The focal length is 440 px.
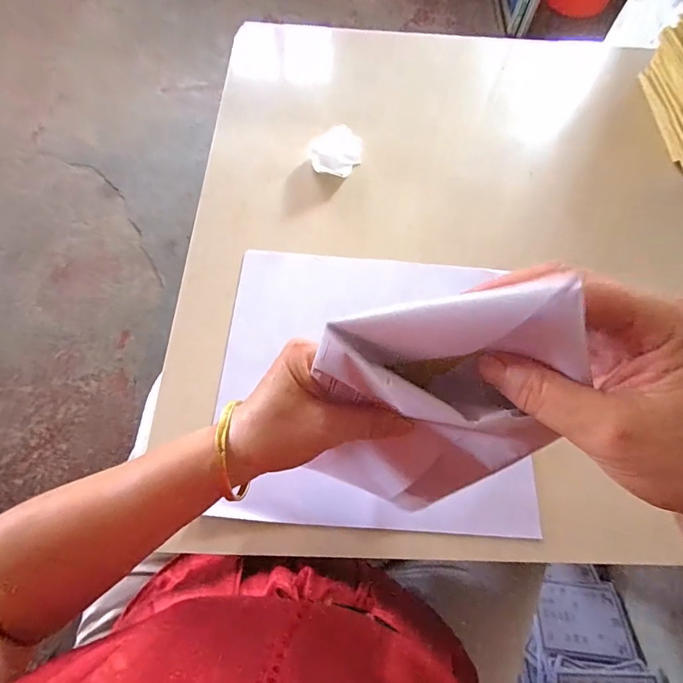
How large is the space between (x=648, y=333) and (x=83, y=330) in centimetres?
137.6

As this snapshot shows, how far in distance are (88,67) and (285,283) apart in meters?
1.73

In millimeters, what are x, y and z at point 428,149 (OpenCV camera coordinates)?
(131, -290, 658)

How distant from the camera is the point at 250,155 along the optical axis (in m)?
0.62

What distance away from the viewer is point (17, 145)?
1.48m

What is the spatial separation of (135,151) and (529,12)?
1.52 meters

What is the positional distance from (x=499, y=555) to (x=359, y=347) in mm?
333

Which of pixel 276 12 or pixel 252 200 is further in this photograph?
pixel 276 12

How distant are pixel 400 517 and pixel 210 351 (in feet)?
0.90

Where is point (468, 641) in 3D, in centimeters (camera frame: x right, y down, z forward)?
(14.7, 34.7, 50.3)

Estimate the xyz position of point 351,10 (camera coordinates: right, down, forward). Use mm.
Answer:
(40, -1361, 1791)

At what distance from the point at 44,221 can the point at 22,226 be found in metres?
0.08

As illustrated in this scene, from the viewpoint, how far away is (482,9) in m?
1.79

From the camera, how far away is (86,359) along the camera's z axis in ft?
3.92

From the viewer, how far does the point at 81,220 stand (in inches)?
52.62

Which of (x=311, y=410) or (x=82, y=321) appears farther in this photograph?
(x=82, y=321)

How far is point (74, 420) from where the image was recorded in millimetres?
1117

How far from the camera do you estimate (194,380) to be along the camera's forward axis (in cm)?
48.9

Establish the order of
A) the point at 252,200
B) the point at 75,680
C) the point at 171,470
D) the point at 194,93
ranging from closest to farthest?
1. the point at 75,680
2. the point at 171,470
3. the point at 252,200
4. the point at 194,93

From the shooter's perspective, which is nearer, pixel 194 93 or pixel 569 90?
pixel 569 90

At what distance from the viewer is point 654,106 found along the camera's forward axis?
0.68 metres

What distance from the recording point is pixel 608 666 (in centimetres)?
82.7

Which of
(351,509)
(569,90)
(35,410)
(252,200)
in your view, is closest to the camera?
(351,509)
